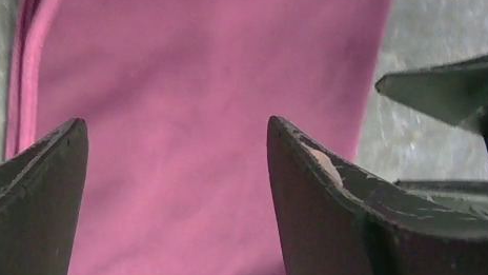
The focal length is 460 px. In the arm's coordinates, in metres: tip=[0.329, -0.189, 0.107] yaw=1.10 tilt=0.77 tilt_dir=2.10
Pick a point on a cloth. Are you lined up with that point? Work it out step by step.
Cloth: at (187, 38)
Where the gripper would land if lowered vertically: (88, 65)
Error right in the picture ≈ 0.057 m
Error up in the picture ≈ 0.009 m
Picture right, in the arm's axes = (cos(yaw), sin(yaw)) = (cos(1.10), sin(1.10)) = (0.454, 0.891)
Picture up, in the arm's axes = (-sin(yaw), cos(yaw)) = (-0.891, 0.454)
Move = error right · picture right + error up · picture up = 0.057 · (0.454, 0.891) + 0.009 · (-0.891, 0.454) = (0.018, 0.055) m
New position = tip + move = (0.329, -0.189) + (0.018, 0.055) = (0.347, -0.134) m
Length of the move = √(0.018² + 0.055²) = 0.058 m
Lined up (within 0.02 m)? 0.058 ≥ 0.02, so no
